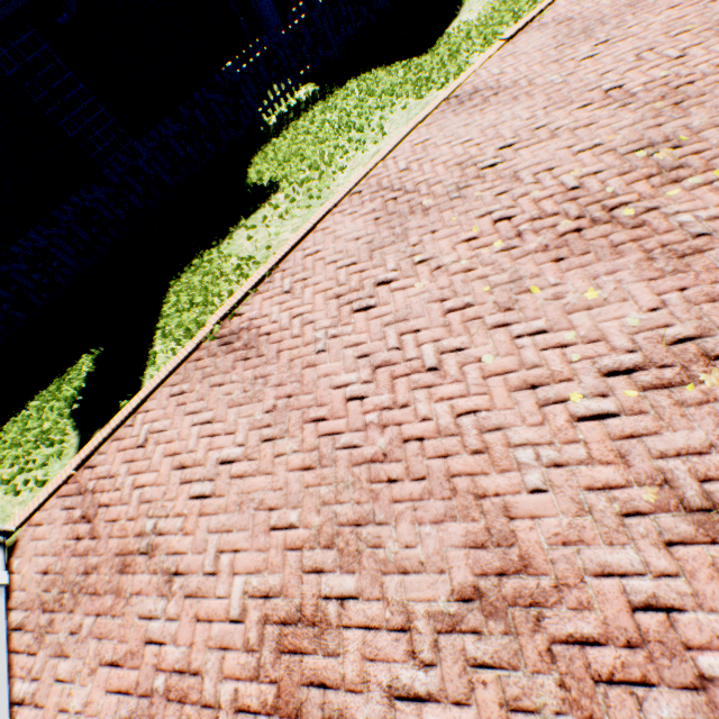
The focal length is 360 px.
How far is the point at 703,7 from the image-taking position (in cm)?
508

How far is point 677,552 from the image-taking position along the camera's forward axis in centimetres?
211

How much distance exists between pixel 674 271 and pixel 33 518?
24.2 ft

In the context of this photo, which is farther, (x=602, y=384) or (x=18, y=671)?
(x=18, y=671)

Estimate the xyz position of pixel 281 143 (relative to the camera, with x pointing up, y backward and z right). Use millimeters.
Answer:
(4667, -7758, -1685)

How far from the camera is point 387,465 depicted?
10.1 ft

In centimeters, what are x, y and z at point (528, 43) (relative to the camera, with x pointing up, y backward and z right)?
(566, -644, 303)

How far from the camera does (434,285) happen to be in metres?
3.97

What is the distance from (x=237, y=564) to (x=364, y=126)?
290 inches

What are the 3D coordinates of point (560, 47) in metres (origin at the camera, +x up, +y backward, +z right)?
(5.11, -5.89, 3.29)

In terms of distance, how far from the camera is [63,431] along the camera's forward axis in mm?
5031

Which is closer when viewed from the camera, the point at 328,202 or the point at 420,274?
the point at 420,274

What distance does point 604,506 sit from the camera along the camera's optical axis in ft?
7.72

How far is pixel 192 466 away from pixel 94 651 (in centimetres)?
168

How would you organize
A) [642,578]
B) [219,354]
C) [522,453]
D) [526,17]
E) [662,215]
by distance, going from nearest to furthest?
[642,578] → [522,453] → [662,215] → [219,354] → [526,17]

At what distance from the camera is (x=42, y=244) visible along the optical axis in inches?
276

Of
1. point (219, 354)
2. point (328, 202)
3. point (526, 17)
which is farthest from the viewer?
point (526, 17)

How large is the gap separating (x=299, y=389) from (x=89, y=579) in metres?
2.82

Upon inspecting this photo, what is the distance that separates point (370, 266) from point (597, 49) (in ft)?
16.3

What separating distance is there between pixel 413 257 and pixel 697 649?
3.85m

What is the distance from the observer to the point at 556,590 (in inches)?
87.5

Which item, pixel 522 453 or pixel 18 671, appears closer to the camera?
pixel 522 453

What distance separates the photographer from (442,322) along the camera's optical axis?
366cm
